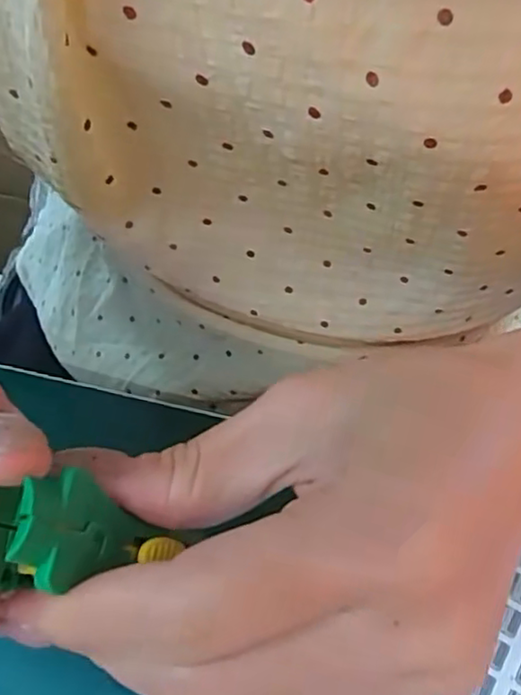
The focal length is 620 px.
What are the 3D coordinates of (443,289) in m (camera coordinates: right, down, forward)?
(0.071, -0.022, 0.241)

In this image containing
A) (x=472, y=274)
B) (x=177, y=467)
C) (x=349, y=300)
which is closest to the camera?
(x=177, y=467)

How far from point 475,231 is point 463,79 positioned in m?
0.060

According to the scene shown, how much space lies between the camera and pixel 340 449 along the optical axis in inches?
4.85

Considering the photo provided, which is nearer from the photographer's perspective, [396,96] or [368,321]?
[396,96]

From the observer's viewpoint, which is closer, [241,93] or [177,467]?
[177,467]

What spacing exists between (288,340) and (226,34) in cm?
15.0

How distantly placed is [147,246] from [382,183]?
10.4 centimetres

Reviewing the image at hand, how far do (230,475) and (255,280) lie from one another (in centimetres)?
14.2

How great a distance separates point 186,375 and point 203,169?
0.428 ft

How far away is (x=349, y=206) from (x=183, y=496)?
126 mm

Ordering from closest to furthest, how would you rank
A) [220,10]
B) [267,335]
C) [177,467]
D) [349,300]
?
[177,467] < [220,10] < [349,300] < [267,335]

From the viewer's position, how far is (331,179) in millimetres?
201

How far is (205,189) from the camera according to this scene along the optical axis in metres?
0.230

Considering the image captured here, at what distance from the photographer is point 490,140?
16.0 cm

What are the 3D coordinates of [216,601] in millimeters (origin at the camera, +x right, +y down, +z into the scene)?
(-7, 43, 100)

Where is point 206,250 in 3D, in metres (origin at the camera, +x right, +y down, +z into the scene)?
(-0.021, -0.038, 0.256)

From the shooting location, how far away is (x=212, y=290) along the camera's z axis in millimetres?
272

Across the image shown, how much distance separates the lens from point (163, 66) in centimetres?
17.7

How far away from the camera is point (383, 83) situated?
6.21 inches

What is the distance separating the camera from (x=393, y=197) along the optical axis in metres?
0.197

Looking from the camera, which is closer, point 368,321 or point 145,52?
point 145,52

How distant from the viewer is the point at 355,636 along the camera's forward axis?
0.342ft
